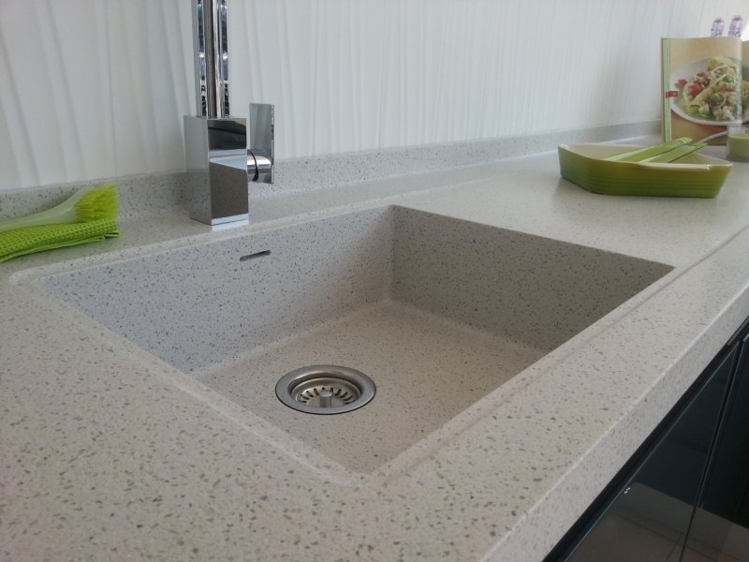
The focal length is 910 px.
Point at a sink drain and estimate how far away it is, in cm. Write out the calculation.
Location: (325, 390)
Edge pixels: (275, 390), (374, 390)
Apparent size = 374 - 275 = 99 px
Real size ≈ 10.7 cm
Depth = focal length · real size / apparent size = 910 · 10.7 / 99 = 98.4 cm
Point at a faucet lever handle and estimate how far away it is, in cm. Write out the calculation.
Location: (260, 141)
Edge pixels: (260, 103), (261, 182)
Apparent size = √((261 - 260)² + (182 - 103)²) = 79 px
Real size ≈ 9.1 cm
Depth = focal length · real size / apparent size = 910 · 9.1 / 79 = 104.8 cm
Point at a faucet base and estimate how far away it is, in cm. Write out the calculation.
Location: (216, 169)
Edge pixels: (212, 117), (221, 223)
Apparent size = √((221 - 212)² + (223 - 117)²) = 106 px
Real size ≈ 11.7 cm
Depth = focal length · real size / apparent size = 910 · 11.7 / 106 = 100.4 cm
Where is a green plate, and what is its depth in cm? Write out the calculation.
Location: (639, 172)
Edge pixels: (559, 163), (724, 180)
Apparent size = √((724 - 559)² + (180 - 163)²) = 166 px
Real size ≈ 23.3 cm
Depth = focal length · real size / apparent size = 910 · 23.3 / 166 = 127.7 cm
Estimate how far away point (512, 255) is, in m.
1.061
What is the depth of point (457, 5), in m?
1.364
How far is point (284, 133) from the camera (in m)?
1.167
